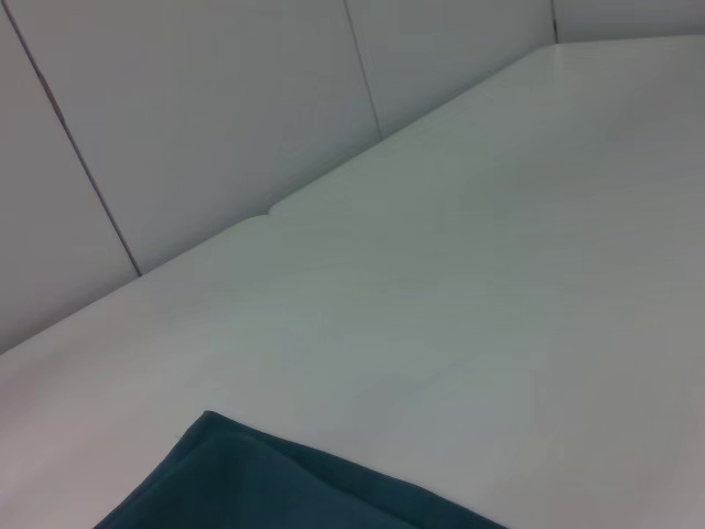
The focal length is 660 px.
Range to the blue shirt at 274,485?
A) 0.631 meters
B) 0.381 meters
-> B
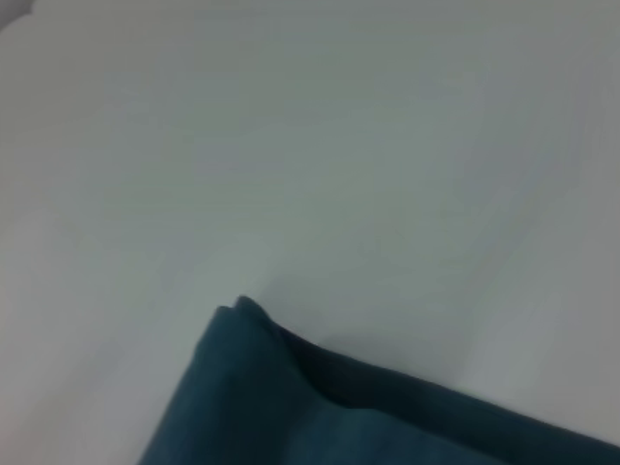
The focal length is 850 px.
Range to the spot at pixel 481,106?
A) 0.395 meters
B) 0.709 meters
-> A
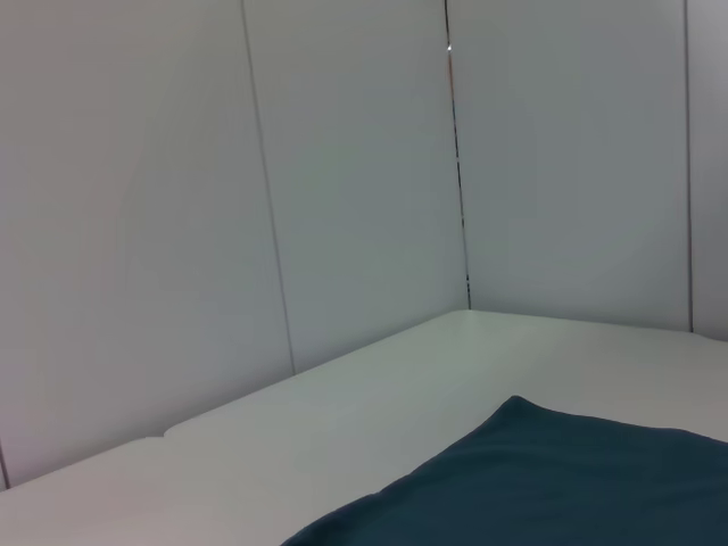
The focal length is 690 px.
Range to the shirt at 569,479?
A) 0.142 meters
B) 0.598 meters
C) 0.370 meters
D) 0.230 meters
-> B
